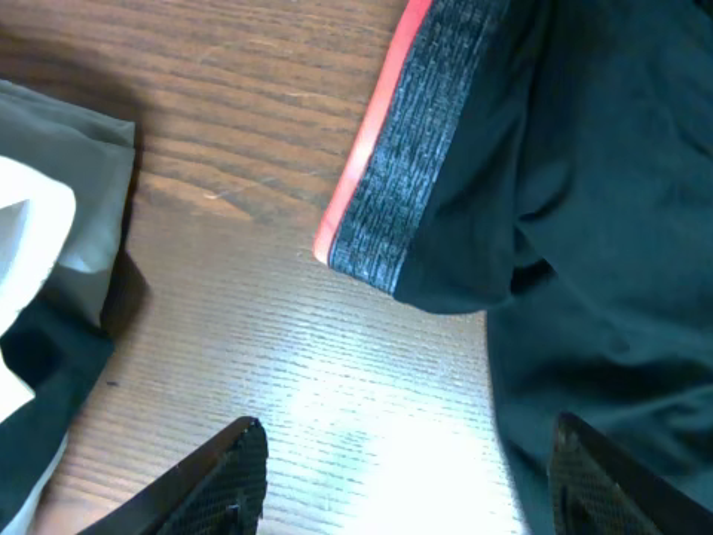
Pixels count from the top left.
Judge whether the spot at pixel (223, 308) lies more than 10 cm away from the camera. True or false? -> true
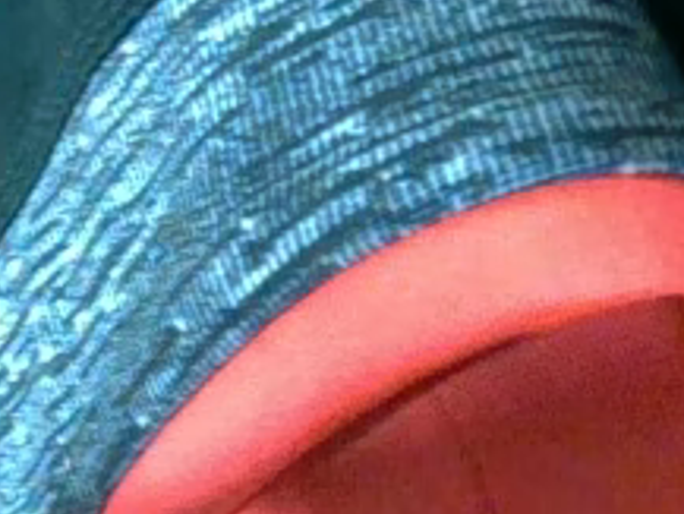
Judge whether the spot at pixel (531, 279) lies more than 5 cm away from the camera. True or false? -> true
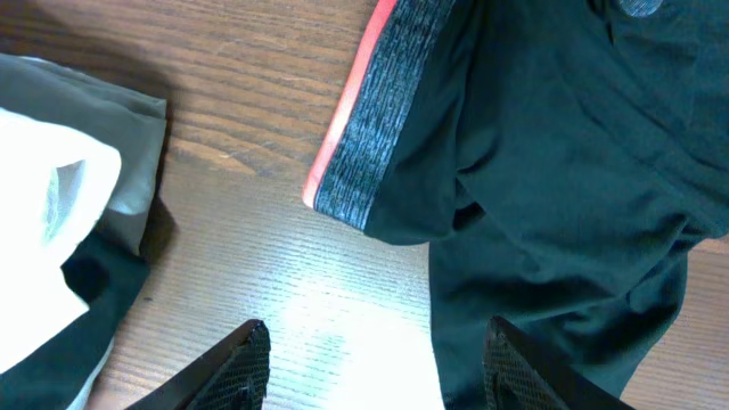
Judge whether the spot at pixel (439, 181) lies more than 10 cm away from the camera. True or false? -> true
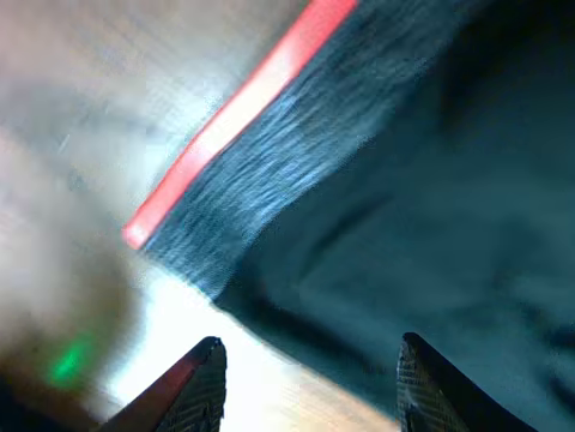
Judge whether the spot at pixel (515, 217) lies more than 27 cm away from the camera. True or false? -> false
